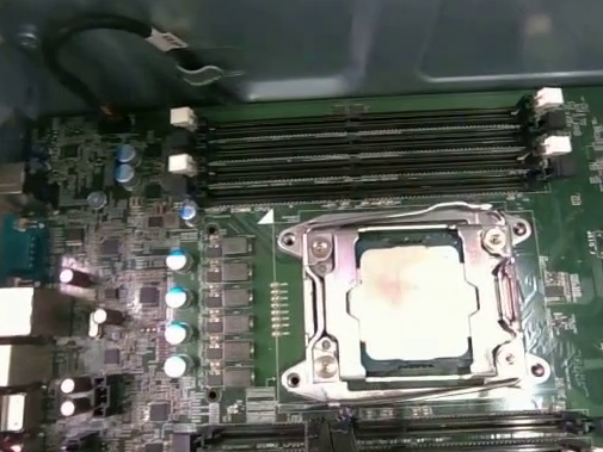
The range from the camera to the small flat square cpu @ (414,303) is 18.2 centimeters.
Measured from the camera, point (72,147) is 21.2 centimeters away.
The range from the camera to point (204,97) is 21.0 centimeters.
